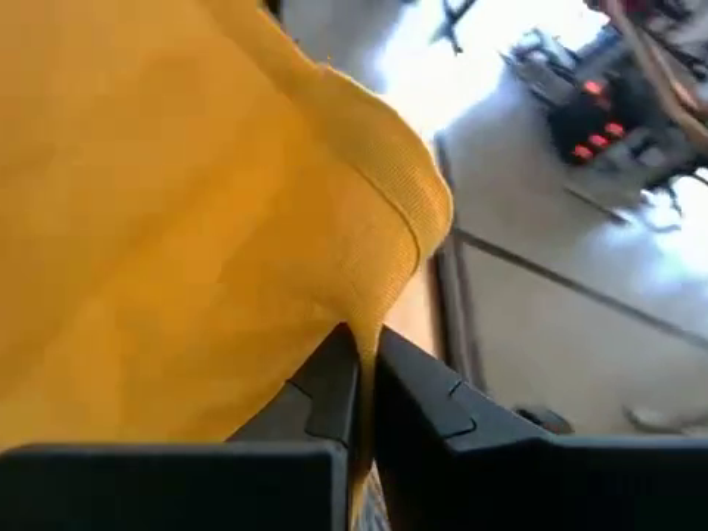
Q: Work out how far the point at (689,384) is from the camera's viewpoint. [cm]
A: 282 cm
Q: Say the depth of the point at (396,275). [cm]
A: 10 cm
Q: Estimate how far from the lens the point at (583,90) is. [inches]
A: 141 in
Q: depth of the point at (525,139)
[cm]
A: 340 cm
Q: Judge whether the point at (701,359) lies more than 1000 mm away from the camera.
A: yes
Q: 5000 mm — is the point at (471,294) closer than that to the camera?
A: yes
